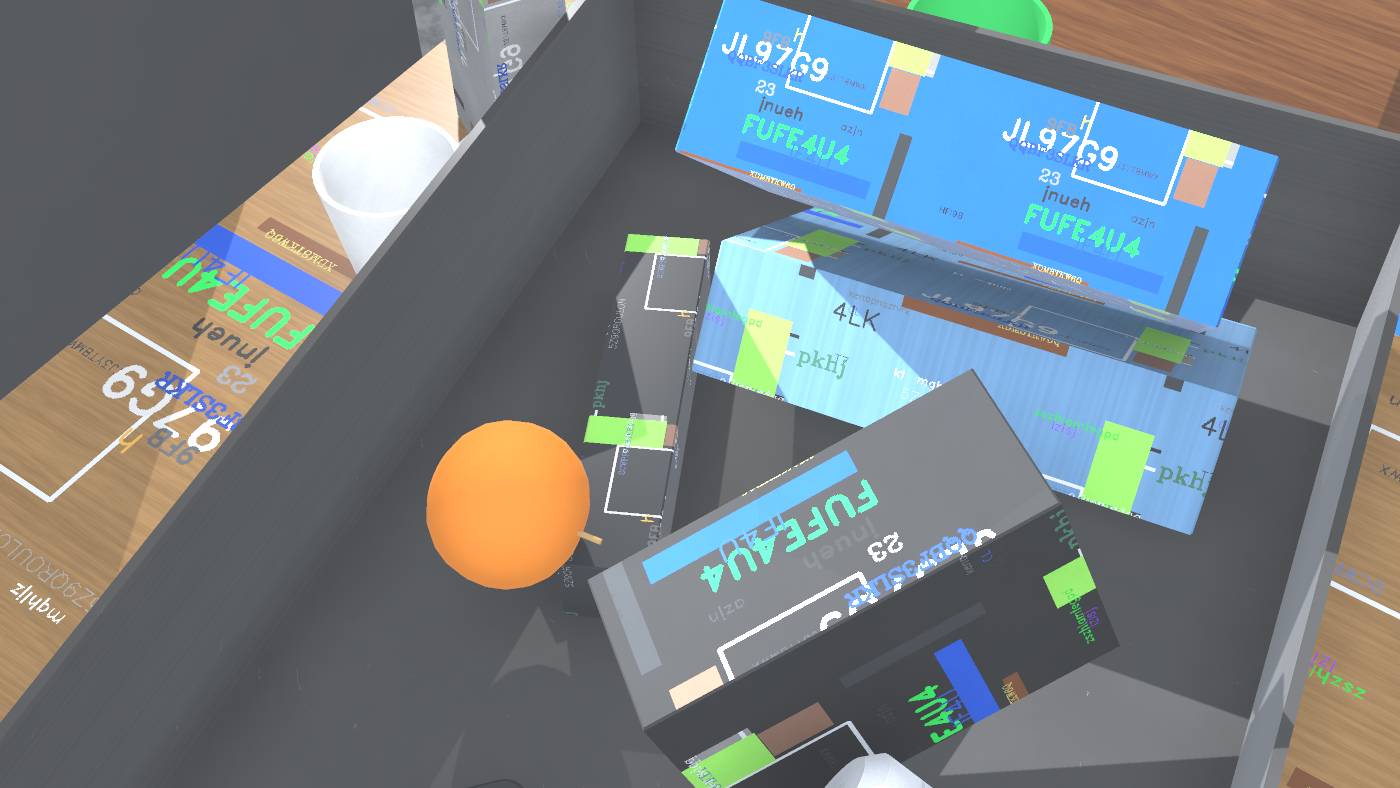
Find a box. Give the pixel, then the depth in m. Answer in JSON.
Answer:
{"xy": [640, 408], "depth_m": 0.765}

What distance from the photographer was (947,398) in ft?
1.943

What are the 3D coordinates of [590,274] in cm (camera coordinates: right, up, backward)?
(-5.6, 6.1, -87.3)

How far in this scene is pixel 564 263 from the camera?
34.59 inches

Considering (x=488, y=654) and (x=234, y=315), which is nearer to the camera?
(x=488, y=654)

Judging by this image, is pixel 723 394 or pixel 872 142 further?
pixel 723 394

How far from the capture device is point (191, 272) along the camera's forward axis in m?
0.884

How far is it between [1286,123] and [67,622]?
1.925 ft

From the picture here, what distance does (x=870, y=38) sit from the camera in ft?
1.988

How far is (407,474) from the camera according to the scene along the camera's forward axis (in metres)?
0.793

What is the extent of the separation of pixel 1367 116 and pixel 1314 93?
0.125 feet

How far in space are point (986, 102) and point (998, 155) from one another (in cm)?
1.9

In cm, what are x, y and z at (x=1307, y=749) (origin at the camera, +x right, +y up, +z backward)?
(24.8, -14.5, -69.7)

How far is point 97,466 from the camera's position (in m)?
0.803

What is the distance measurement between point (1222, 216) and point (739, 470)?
28.2 cm

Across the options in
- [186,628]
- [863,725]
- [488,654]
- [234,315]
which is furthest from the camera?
[234,315]

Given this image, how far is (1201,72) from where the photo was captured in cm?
120.9

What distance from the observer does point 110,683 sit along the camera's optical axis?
627 mm
